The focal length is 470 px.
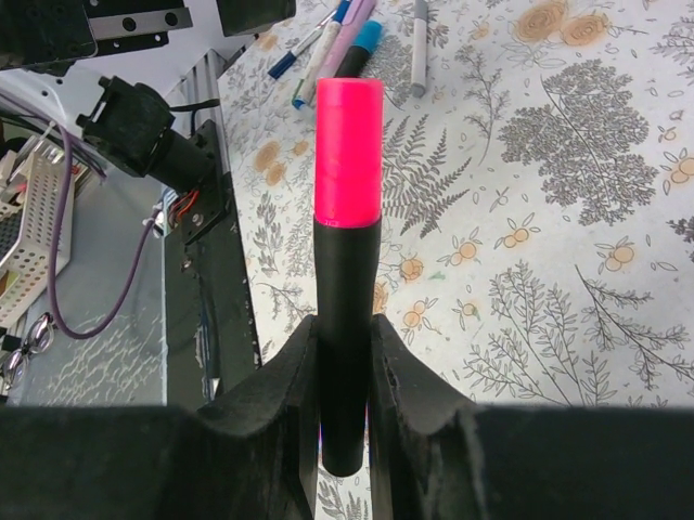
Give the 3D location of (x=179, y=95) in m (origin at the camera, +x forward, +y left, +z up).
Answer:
(0.784, 0.280, 0.275)

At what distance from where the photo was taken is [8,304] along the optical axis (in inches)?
30.97

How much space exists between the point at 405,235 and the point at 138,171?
0.334 m

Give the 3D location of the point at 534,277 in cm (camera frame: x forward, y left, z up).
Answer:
(28.5, -11.4, -1.1)

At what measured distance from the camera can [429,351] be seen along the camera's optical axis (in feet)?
1.009

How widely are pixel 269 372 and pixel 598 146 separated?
282mm

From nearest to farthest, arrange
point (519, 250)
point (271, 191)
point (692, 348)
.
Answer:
1. point (692, 348)
2. point (519, 250)
3. point (271, 191)

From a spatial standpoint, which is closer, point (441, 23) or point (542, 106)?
point (542, 106)

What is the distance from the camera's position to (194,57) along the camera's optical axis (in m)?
0.796

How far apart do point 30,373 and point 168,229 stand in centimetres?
33.0

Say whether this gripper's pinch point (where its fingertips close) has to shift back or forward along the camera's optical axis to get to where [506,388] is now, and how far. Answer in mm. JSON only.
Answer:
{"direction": "forward", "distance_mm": 119}

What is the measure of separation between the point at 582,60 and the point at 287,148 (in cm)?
29.7

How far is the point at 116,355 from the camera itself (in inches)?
21.79

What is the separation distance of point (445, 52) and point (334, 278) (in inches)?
14.73

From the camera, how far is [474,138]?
359 mm

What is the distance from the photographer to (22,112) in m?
0.768

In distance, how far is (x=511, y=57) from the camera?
370 millimetres

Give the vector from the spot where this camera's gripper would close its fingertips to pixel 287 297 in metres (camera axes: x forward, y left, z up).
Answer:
(0.265, 0.051, -0.013)

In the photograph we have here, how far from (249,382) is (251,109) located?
57.2 cm

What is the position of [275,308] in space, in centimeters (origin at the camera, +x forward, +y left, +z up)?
(41.8, 6.3, -4.3)

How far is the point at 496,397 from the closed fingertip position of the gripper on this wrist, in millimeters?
160

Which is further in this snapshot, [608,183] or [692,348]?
[608,183]

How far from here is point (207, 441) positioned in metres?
0.038

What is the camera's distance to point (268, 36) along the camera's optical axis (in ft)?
2.203

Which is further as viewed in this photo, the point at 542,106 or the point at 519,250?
the point at 542,106

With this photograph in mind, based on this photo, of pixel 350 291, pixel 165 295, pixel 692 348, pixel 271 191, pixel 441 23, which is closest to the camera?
pixel 350 291

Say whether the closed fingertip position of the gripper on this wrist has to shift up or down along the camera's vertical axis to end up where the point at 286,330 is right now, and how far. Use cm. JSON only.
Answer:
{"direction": "down", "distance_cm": 4.0}
